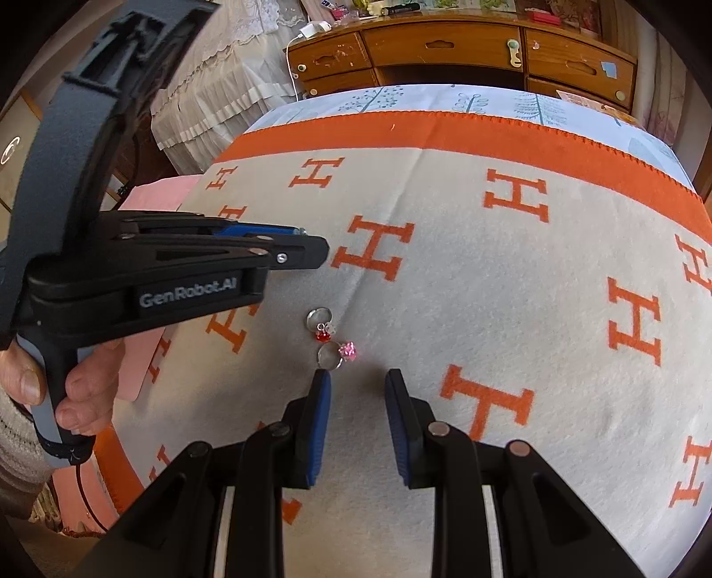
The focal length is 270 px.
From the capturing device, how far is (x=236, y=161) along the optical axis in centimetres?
31.7

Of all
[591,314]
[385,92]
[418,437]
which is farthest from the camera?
[385,92]

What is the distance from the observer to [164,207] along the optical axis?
2.292 feet

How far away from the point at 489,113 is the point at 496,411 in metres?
0.27

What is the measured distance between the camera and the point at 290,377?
148 millimetres

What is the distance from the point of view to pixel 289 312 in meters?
0.17

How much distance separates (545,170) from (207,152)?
177.5 cm

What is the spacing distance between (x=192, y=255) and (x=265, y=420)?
0.11 m

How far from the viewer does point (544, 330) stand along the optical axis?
0.372ft

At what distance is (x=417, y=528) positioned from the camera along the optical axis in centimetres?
9.3

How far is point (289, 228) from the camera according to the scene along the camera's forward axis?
0.17 meters

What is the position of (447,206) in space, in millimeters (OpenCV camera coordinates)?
(59, -66, 164)

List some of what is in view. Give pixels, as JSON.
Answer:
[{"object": "red-stone ring", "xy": [322, 328]}, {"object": "pink-stone ring", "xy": [335, 355]}]

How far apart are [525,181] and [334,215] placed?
0.14 meters

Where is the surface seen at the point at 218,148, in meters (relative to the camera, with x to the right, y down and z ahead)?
(-0.797, -0.913, 1.229)

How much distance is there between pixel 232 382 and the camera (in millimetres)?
160

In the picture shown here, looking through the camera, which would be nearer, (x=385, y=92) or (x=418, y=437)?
(x=418, y=437)

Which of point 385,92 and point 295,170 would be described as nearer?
point 295,170
